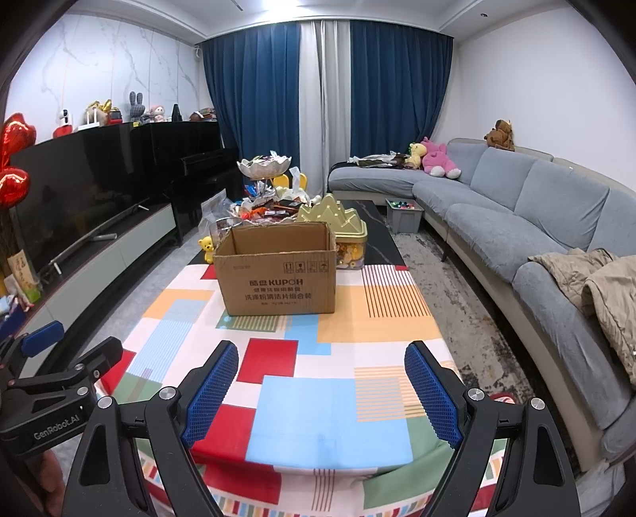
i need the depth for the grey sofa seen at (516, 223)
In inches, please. 39.6 in
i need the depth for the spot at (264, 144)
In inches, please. 97.3 in
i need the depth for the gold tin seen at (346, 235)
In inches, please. 24.1 in
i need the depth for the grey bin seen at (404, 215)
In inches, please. 71.1 in
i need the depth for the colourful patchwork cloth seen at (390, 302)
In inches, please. 21.3 in
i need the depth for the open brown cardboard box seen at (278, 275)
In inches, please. 17.7 in
